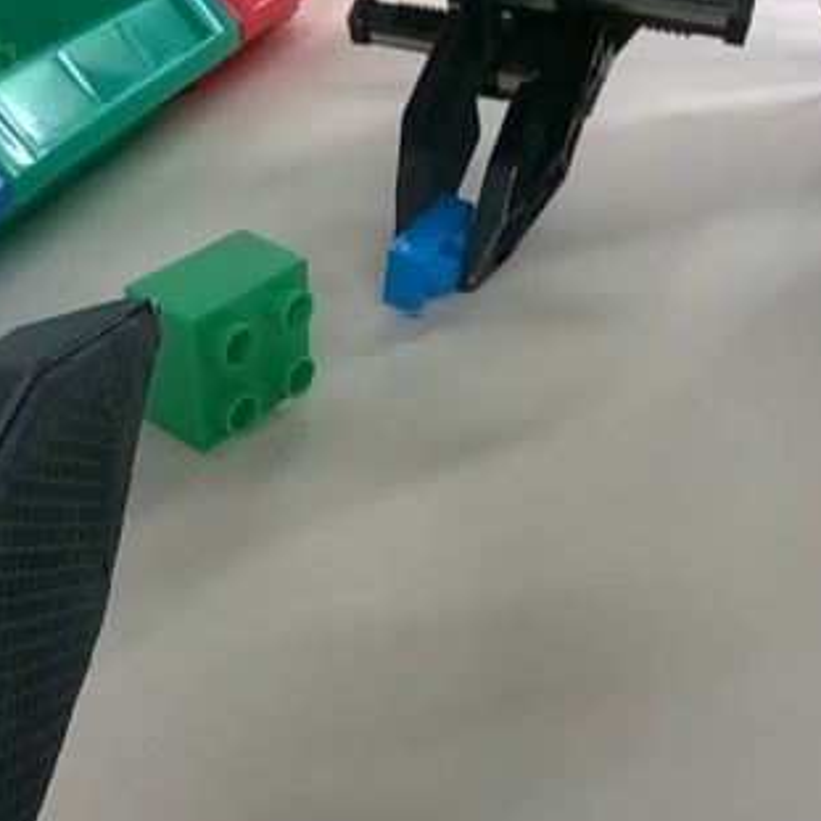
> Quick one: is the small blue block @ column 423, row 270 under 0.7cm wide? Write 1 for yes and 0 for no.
0
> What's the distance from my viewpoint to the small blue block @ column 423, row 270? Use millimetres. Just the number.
240
